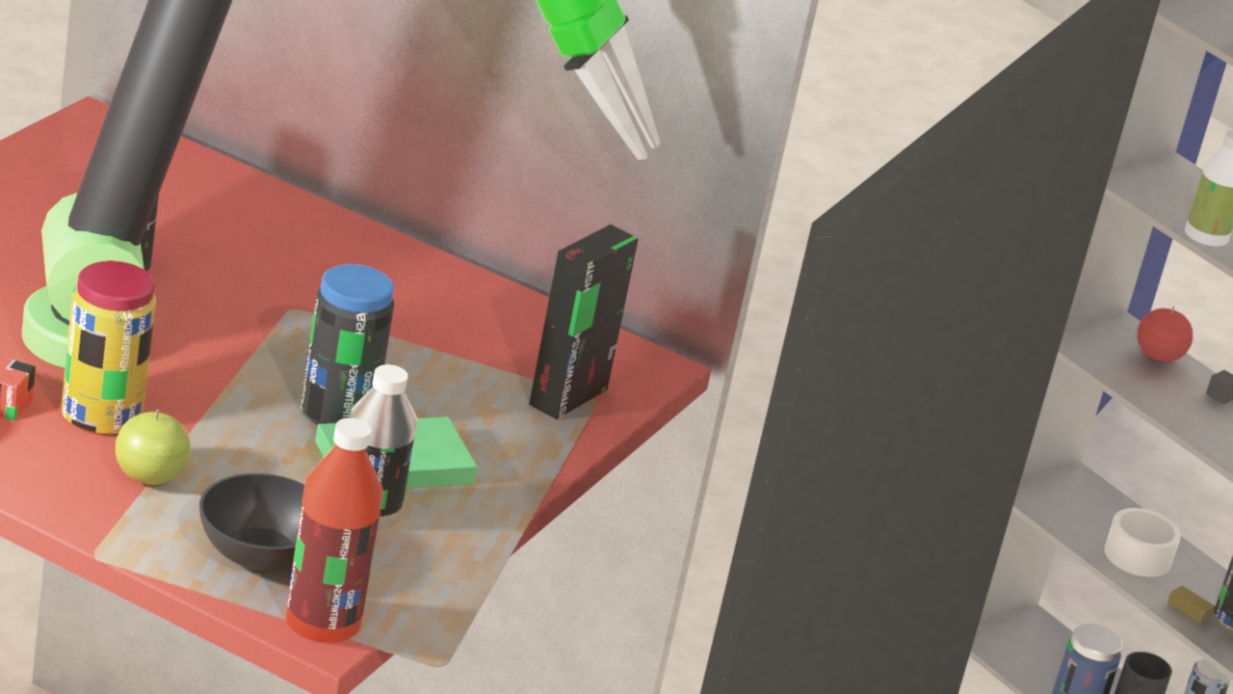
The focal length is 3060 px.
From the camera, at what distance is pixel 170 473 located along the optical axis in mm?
2791

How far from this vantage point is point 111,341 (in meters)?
2.81

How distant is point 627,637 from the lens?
3.39 m

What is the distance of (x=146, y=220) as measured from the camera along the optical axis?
9.611 feet

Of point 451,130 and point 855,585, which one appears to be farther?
point 451,130

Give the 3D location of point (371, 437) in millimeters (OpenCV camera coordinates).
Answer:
(-222, 81, 2763)

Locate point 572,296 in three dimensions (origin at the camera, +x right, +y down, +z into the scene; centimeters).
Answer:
(-4.3, -4.9, 296.5)

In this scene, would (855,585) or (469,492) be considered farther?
(469,492)

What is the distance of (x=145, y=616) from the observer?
374.9 cm

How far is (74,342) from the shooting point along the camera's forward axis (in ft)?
9.28

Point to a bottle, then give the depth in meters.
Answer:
(335,540), 2.600 meters

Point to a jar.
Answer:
(108, 346)

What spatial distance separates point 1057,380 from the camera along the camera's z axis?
4.17 m

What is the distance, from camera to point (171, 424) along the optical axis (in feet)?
9.17

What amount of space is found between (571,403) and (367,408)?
13.07 inches

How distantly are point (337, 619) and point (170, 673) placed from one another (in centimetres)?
117.4

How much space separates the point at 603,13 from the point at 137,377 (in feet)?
1.85

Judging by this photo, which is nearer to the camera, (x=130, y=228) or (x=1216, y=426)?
(x=130, y=228)

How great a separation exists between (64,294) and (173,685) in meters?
0.98
